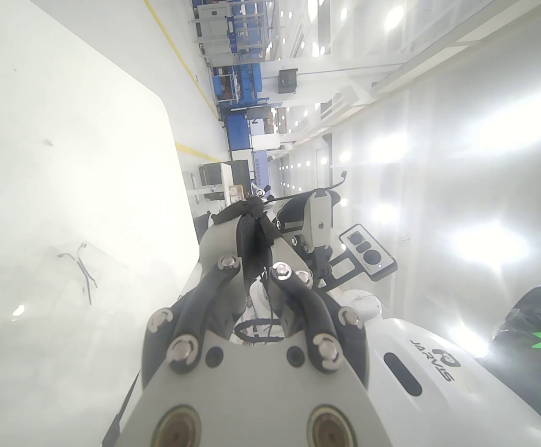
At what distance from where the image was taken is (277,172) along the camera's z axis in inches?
270.47

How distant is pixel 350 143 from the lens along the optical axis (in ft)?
18.541

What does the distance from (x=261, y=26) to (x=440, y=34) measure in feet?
11.206

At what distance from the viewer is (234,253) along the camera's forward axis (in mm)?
115

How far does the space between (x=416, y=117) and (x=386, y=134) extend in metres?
0.680

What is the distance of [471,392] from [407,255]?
4962 millimetres

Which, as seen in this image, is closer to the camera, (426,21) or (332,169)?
(426,21)

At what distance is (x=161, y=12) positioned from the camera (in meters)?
2.364

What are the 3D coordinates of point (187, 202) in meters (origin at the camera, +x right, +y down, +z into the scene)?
(-0.286, -0.079, 0.745)

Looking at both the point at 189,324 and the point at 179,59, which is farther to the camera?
the point at 179,59

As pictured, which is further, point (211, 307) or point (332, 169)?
point (332, 169)

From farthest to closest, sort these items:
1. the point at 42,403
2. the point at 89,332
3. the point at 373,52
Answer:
the point at 373,52 → the point at 89,332 → the point at 42,403

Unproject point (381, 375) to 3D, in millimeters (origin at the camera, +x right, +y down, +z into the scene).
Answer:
(214, 272, 335)

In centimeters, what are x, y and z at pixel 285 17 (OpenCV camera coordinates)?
(60.9, -500.0, 461.4)

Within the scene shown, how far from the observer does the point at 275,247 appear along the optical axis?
11.9 centimetres

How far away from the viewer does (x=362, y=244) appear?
23.4 cm

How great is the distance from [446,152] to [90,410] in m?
5.022

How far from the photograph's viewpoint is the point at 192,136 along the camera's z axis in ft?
9.812

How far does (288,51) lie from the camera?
5033mm

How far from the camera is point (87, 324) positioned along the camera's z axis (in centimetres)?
28.3

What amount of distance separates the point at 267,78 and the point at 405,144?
3.765 m

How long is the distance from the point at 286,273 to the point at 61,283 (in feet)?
1.068

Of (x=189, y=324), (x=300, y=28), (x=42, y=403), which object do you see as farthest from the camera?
(x=300, y=28)
